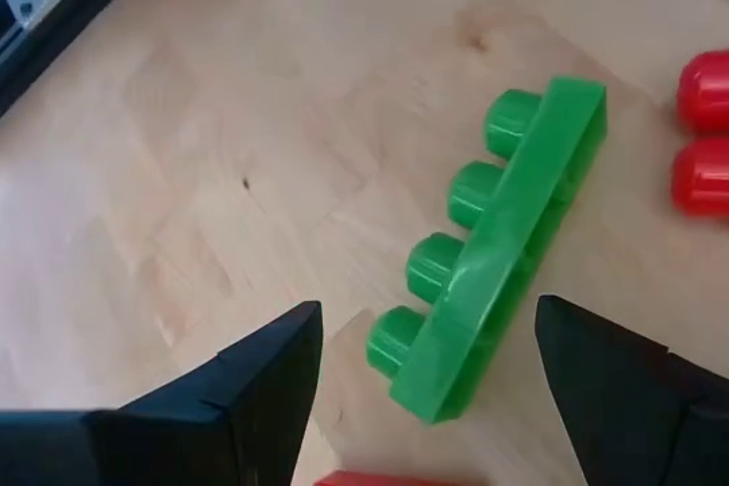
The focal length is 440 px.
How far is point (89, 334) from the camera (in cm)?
23.6
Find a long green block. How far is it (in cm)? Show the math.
Position in the image: (431, 351)
Opposite edges: (401, 404), (568, 77)
Span in pixels = √((568 - 401)² + (404 - 77)²) = 367 px
Physical span ≈ 12.5 cm
Depth = focal length × physical span / span in pixels = 440 × 12.5 / 367 = 15.0 cm
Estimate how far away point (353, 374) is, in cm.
18.3
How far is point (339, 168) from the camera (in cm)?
20.7
